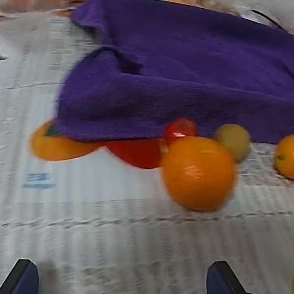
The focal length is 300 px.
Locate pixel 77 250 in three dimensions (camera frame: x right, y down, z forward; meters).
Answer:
(-0.031, 0.046, 0.124)

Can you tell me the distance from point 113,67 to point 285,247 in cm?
14.6

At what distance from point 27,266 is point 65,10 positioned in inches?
13.56

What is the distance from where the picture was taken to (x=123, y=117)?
177 millimetres

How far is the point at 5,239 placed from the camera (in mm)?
119

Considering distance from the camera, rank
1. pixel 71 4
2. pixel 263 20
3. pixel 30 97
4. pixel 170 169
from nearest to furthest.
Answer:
pixel 170 169 → pixel 30 97 → pixel 71 4 → pixel 263 20

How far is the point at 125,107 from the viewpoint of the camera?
0.174m

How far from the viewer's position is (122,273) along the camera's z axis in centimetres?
12.0

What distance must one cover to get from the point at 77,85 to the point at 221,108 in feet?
0.299

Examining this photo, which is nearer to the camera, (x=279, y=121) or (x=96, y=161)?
(x=96, y=161)

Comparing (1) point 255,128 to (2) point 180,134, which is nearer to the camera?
(2) point 180,134

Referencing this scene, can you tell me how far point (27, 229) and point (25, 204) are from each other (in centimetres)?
1.5

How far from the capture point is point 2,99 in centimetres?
19.4

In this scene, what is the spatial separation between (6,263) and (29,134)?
0.281 ft

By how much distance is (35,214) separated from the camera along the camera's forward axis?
0.436 feet

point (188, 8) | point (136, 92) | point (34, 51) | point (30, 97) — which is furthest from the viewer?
point (188, 8)

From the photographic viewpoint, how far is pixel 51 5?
35.0 centimetres

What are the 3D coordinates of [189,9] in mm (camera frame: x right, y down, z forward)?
(54, -172, 337)

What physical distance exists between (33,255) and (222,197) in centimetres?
9.6

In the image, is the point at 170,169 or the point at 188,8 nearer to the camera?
the point at 170,169

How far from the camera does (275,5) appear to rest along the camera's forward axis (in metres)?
0.458

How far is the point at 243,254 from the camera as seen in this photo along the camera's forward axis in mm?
140

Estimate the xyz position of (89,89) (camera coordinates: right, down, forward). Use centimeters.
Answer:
(-3.3, -3.4, 16.7)
